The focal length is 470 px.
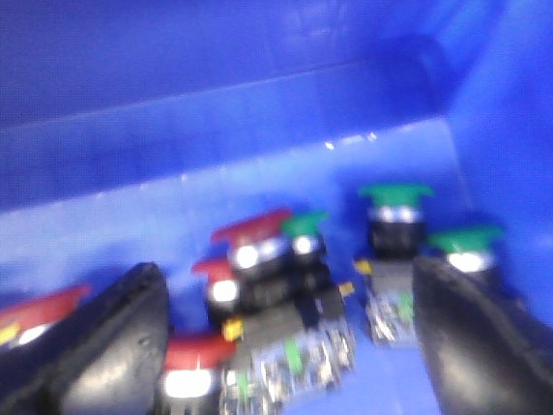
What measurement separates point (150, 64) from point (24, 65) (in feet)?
0.17

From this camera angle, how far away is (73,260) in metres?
0.25

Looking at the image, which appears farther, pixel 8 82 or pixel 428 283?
pixel 8 82

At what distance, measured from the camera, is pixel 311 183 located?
264 mm

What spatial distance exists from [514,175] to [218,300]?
15.3cm

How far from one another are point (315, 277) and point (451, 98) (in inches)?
5.07

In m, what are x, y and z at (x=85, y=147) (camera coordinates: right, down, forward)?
(-0.103, -0.033, 0.260)

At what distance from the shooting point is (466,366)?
8.8cm

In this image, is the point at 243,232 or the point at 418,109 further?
the point at 418,109

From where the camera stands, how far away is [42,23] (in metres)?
0.17

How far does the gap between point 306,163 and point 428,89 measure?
0.09 metres

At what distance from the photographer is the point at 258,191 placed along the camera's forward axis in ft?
0.86

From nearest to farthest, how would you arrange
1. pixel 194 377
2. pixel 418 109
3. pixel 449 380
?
pixel 449 380 → pixel 194 377 → pixel 418 109

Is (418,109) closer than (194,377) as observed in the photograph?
No

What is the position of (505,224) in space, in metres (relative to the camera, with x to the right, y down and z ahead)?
(0.117, 0.009, 0.243)

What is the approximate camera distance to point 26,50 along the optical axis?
0.623 ft

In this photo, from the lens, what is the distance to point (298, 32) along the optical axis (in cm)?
22.2

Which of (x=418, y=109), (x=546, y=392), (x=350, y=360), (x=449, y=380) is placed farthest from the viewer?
(x=418, y=109)

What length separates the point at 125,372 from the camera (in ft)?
0.30

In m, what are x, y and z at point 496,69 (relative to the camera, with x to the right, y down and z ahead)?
(0.104, -0.065, 0.220)

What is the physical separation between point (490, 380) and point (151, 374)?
0.220 ft

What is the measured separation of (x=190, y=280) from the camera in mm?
253

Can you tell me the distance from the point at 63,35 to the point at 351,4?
4.74 inches
